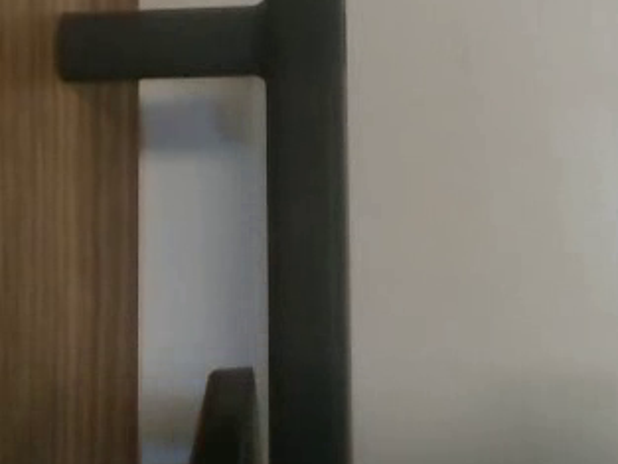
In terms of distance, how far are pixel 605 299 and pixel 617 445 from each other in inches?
1.30

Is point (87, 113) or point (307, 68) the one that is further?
point (87, 113)

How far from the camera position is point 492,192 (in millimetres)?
282

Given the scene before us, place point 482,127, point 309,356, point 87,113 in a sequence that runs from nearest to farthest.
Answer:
point 309,356 → point 87,113 → point 482,127

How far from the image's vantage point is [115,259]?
273 mm

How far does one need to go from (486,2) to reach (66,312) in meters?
0.123

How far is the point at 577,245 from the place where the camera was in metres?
0.278

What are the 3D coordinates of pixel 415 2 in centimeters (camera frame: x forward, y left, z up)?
(28.6, -2.6, 5.5)

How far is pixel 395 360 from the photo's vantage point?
284mm

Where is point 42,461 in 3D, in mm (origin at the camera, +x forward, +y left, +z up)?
(226, 50, -43)

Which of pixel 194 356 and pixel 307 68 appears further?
pixel 194 356

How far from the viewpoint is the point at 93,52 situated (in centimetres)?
23.0

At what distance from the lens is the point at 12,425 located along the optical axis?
21.2 centimetres

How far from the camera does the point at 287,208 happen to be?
0.220 metres

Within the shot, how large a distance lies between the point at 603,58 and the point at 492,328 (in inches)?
2.69

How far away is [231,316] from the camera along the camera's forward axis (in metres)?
0.291

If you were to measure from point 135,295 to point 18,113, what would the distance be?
0.082 meters

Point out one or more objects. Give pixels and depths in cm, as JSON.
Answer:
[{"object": "black bar handle", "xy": [305, 210], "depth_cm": 22.0}]
